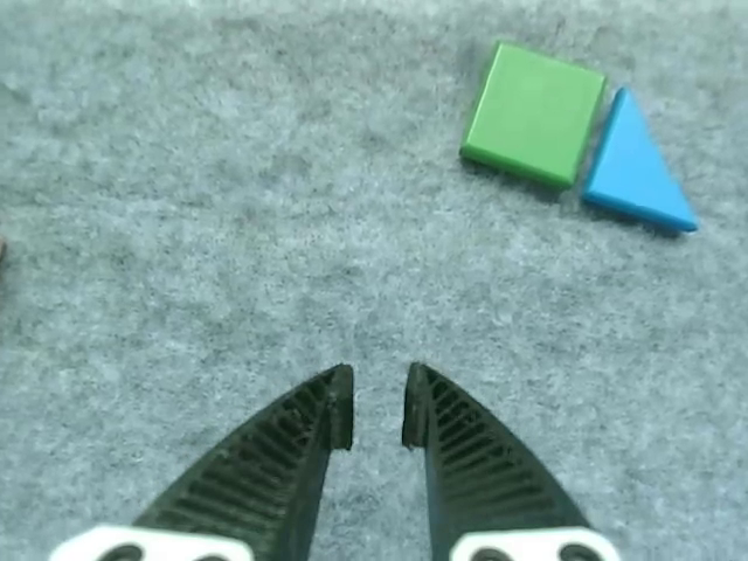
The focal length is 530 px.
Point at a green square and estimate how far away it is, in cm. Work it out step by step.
Position in the image: (534, 113)
Opposite edges: (515, 172), (551, 58)
Apparent size = √((551 − 515)² + (172 − 58)²) = 120 px
Real size ≈ 3.7 cm
Distance from the camera = focal length × real size ÷ apparent size = 530 × 3.7 ÷ 120 = 16.3 cm
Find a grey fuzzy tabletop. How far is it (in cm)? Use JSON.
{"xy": [177, 175], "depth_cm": 16.8}
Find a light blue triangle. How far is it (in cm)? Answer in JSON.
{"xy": [631, 164], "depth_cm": 16.2}
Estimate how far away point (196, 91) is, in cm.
17.0
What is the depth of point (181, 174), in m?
0.168
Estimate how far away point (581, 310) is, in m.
0.162
